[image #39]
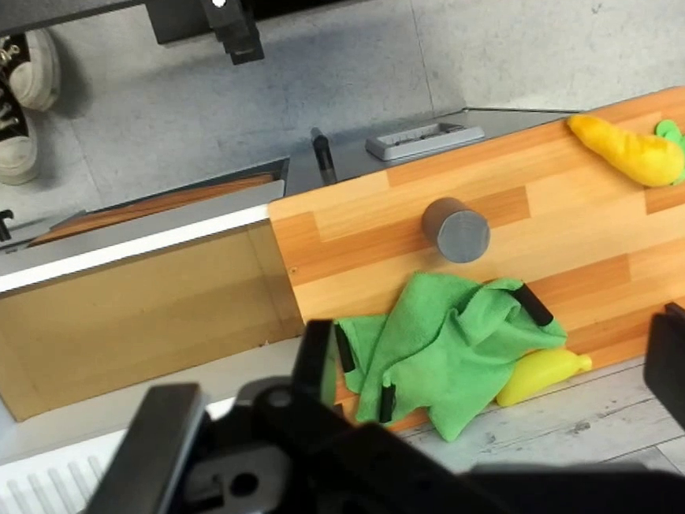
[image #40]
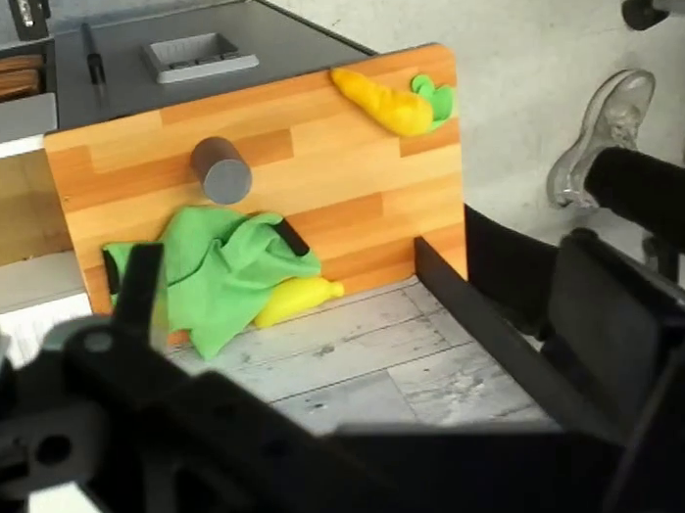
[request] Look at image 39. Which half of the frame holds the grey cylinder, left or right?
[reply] right
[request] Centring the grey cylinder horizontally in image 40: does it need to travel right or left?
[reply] right
